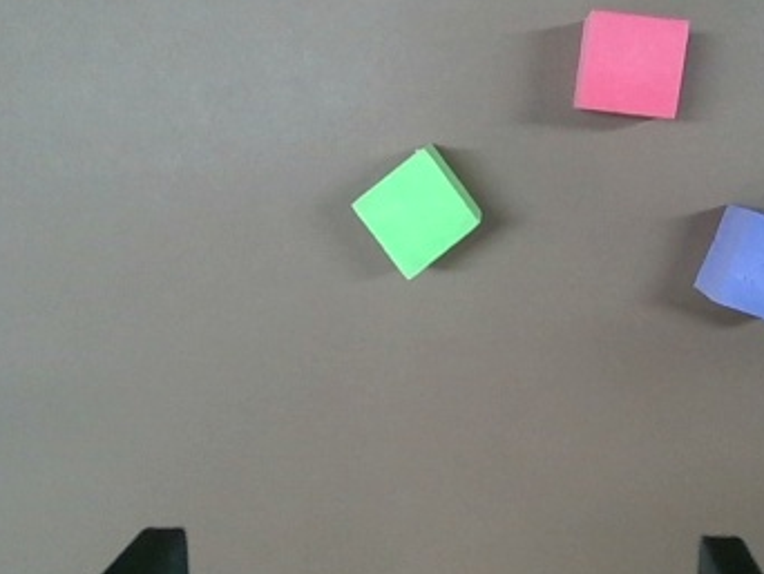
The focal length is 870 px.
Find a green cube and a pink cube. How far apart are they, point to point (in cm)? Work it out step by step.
Green cube: at (418, 208), depth ≈ 54.6 cm
Pink cube: at (633, 54), depth ≈ 52.9 cm
Gap across the image ≈ 16.2 cm
Depth gap = 54.6 - 52.9 = 1.7 cm
Total distance = sqrt(gap across the image^2 + depth gap^2) = sqrt(16.2^2 + 1.7^2) = 16.3 cm
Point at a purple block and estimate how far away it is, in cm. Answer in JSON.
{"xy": [762, 271], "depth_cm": 54.5}
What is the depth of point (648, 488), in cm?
63.4
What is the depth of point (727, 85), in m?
0.588
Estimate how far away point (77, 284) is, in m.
0.621
